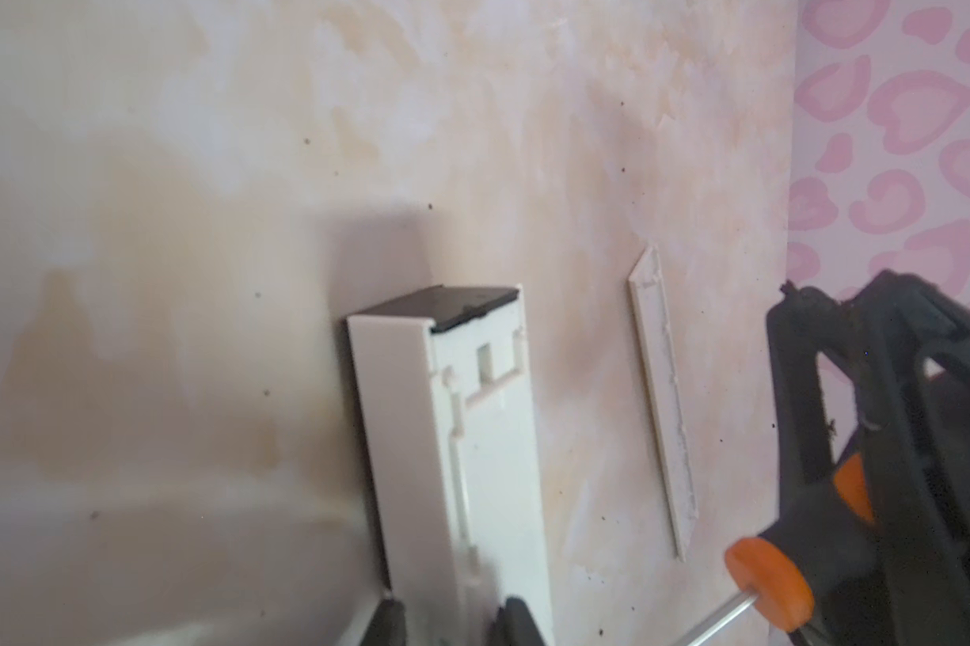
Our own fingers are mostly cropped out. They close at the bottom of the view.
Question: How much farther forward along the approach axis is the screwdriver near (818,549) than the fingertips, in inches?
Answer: roughly 0.9 inches

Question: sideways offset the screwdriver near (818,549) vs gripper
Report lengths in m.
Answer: right 0.085 metres

